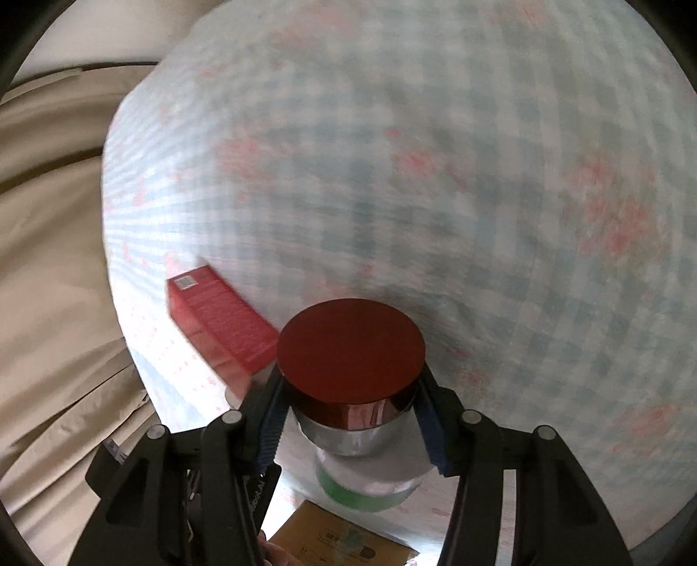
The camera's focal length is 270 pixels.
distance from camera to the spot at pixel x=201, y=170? 16.1 cm
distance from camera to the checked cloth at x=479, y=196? 8.9 cm
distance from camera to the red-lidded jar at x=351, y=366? 9.5 cm
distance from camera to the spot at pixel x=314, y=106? 10.6 cm
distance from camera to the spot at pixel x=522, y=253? 8.8 cm
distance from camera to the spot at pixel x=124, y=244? 30.6 cm
